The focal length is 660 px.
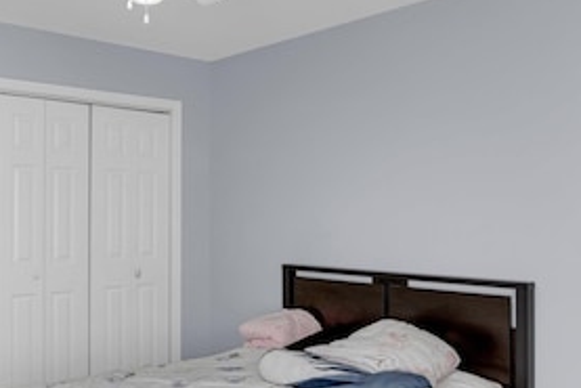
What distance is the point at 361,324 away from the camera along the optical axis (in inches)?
150

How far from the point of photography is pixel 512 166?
3232mm

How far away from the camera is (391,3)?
3.71 metres

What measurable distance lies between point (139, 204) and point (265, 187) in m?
0.92

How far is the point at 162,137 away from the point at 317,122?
127 cm

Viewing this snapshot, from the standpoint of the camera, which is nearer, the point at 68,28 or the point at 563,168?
the point at 563,168

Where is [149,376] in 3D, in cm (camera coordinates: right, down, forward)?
(-66, 86, 312)

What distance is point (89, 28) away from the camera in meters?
4.19

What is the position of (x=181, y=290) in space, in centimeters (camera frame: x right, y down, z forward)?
(-81, 72, 491)

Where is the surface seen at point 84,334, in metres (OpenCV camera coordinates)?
(-1.37, 0.94, 4.44)

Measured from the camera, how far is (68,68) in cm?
431

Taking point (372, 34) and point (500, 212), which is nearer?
point (500, 212)

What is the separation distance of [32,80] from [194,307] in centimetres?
197

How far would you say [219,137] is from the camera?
5.04 meters

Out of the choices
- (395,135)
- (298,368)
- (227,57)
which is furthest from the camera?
(227,57)

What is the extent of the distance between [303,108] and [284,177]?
1.59ft

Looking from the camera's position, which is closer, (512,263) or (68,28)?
(512,263)

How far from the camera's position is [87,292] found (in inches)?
176

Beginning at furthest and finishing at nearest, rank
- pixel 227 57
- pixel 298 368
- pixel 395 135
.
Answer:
1. pixel 227 57
2. pixel 395 135
3. pixel 298 368

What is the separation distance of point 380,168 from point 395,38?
0.75 metres

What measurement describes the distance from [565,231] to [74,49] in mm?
3176

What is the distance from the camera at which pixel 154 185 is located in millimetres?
4826

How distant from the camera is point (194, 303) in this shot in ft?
16.3
